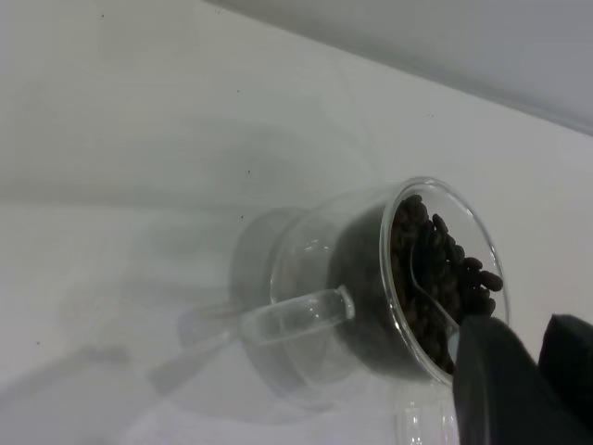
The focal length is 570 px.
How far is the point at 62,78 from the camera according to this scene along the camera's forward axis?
0.225 meters

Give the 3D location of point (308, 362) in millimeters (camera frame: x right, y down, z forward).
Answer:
(2, 64, 272)

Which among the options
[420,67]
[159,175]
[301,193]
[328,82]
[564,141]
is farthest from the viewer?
[564,141]

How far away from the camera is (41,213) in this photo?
205mm

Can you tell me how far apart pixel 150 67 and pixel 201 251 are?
8.6cm

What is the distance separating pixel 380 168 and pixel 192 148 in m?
0.141

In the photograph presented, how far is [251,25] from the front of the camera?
0.311 meters

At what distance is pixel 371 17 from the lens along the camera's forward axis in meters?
0.364

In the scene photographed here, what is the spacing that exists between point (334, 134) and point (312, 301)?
152 millimetres

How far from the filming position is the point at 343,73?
0.359m

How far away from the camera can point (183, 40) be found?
274mm

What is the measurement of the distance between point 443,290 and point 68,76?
0.585ft

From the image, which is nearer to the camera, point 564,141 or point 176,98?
point 176,98

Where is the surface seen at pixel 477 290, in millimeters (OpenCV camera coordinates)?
(79, 28, 256)

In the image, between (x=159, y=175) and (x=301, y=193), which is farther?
(x=301, y=193)

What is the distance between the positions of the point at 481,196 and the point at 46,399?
0.348 m

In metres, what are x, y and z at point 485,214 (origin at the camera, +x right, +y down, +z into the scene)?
(0.141, -0.011, 0.440)

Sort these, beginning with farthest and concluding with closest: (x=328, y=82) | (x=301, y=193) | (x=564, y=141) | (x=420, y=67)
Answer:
(x=564, y=141) > (x=420, y=67) > (x=328, y=82) > (x=301, y=193)

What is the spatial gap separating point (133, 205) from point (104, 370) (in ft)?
0.216

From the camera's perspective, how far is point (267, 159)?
0.291 m

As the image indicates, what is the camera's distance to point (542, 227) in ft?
1.660

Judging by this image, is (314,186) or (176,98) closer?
(176,98)

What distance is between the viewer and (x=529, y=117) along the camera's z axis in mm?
558
